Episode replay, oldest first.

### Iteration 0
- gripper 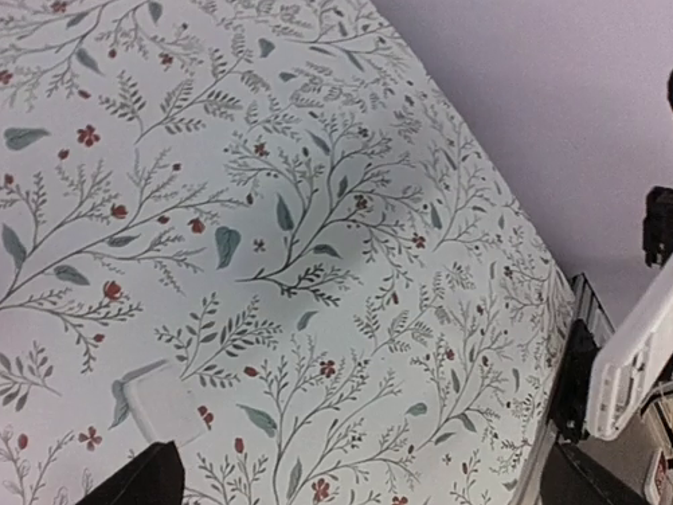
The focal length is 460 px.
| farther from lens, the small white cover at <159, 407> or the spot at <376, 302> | the spot at <376, 302> |
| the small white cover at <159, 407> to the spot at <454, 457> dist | 10 in |
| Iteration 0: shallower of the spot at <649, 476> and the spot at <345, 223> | the spot at <345, 223> |

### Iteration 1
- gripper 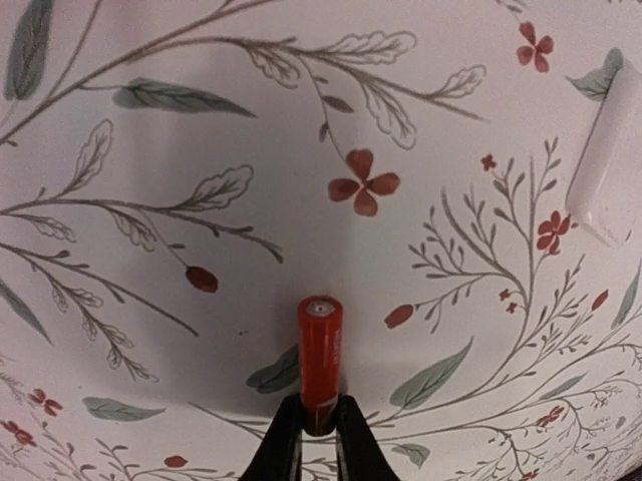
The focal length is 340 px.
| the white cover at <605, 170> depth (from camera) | 3 in |
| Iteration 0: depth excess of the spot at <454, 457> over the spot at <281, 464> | 4 in |
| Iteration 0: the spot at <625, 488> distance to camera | 3 in |

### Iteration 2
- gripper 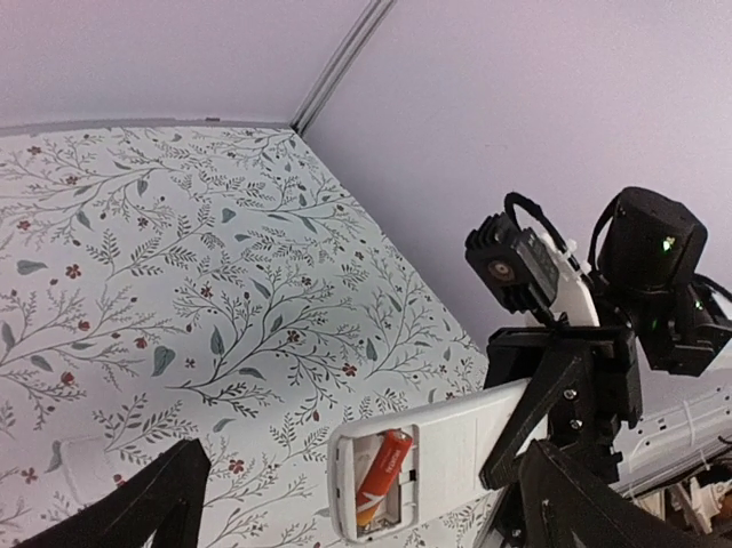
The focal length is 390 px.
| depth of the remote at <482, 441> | 6 in |

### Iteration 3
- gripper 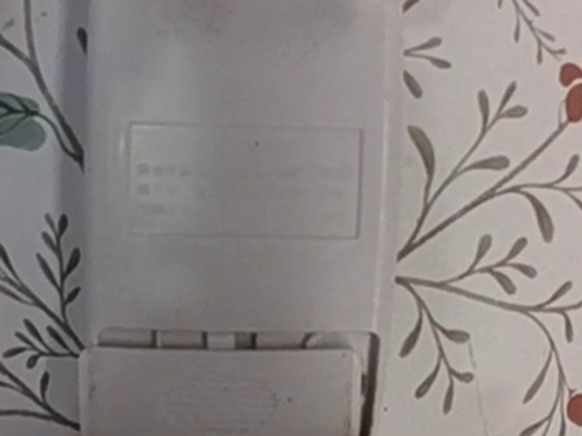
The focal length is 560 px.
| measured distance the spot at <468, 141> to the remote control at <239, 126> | 2 in |
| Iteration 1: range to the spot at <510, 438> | 5 in |
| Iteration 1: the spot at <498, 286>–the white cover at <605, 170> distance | 2 in |
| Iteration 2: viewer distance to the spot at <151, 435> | 10 in |
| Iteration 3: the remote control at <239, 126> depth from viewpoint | 3 in |
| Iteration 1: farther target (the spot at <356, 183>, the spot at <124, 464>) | the spot at <124, 464> |
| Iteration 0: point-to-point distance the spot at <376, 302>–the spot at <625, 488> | 12 in |
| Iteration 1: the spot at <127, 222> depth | 3 in |
